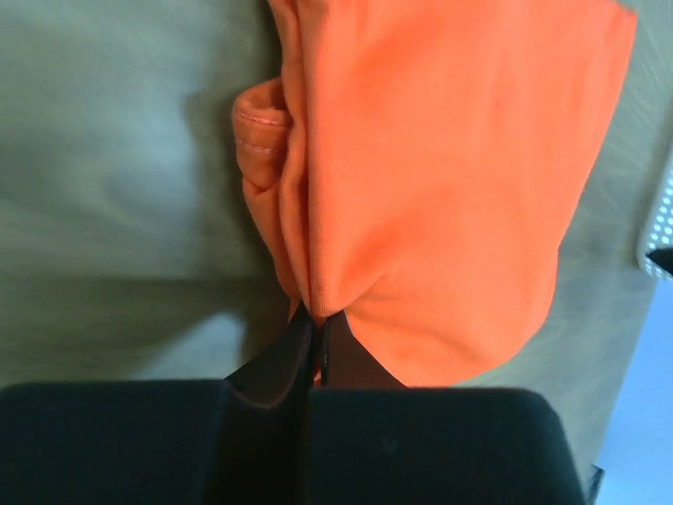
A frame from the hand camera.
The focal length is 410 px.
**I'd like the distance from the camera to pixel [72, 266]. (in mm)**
113 millimetres or so.

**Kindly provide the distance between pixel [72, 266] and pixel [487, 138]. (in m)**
They're about 0.177 metres apart.

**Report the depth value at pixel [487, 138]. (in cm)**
About 19.6 centimetres.

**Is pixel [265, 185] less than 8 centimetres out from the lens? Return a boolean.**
False

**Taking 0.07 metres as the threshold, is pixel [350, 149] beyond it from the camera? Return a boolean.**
True

